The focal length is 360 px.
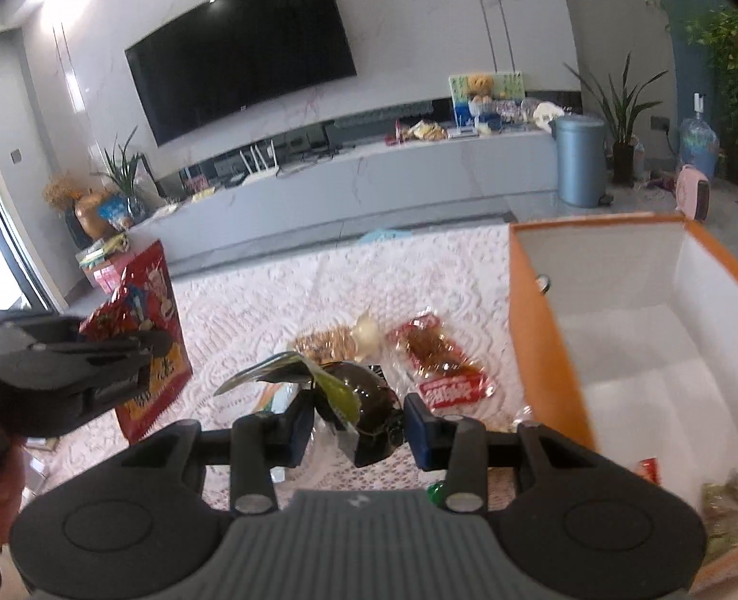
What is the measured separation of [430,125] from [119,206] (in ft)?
6.319

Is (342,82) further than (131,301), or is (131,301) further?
(342,82)

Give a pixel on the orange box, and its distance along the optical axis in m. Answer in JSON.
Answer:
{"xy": [547, 347], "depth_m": 0.201}

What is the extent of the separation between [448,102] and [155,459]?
6.442 feet

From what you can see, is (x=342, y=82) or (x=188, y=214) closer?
(x=342, y=82)

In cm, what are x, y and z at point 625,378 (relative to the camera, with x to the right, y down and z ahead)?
(24.0, 7.0, 26.5)

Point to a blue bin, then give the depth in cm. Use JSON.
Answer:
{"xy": [581, 161], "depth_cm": 128.9}

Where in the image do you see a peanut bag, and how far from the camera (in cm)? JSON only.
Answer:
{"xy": [327, 345], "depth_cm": 36.7}

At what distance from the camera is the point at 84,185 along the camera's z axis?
6.171ft

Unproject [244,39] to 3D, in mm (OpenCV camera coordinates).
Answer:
(-601, -1300, 1354)

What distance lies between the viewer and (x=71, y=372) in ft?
0.321

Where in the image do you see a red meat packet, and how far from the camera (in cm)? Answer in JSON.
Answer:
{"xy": [442, 371], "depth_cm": 31.6}

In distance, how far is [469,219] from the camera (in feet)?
4.935

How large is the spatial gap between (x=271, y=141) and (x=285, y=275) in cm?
150.5

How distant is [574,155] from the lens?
129.7cm

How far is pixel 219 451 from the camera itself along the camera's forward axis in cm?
8.1

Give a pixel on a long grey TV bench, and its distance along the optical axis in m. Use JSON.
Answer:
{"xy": [366, 184], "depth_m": 1.656}

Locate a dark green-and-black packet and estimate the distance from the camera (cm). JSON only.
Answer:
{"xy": [361, 405], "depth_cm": 13.1}

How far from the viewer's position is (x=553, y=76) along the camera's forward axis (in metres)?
1.443

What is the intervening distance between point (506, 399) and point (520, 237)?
0.465ft

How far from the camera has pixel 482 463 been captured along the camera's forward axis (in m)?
0.070

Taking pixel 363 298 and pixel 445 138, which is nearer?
pixel 363 298

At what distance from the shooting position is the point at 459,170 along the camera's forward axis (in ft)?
5.167
